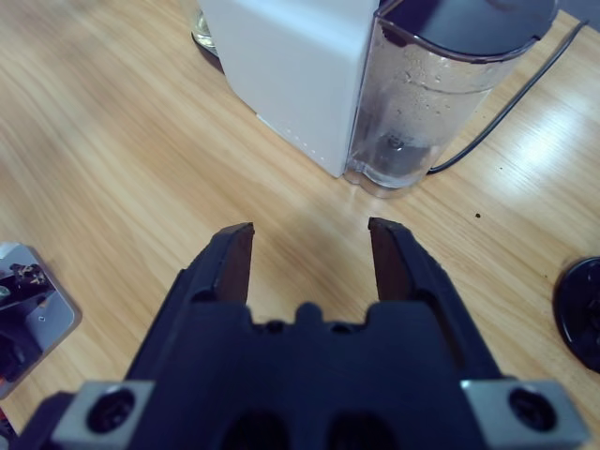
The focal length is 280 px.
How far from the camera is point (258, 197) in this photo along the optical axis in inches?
11.58

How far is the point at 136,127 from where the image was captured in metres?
0.322

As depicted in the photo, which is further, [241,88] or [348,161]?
[241,88]

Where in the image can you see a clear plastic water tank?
(422,104)

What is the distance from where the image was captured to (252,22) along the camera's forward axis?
0.203 metres

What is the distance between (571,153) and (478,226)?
149mm

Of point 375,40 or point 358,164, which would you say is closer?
point 375,40

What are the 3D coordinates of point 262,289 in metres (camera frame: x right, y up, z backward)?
(-0.043, -0.048, -0.266)

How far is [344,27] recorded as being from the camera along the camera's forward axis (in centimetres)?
15.4

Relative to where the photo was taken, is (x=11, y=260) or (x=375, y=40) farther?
(x=11, y=260)

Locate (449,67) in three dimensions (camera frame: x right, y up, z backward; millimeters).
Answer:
(70, 85, -137)

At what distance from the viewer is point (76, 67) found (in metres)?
0.352

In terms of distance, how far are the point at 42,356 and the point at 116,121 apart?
259mm

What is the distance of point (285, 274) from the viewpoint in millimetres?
270

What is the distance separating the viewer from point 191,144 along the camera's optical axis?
314 millimetres

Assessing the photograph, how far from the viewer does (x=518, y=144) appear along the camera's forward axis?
1.007 ft

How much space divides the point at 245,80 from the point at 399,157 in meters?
0.177

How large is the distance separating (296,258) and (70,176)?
0.269 meters
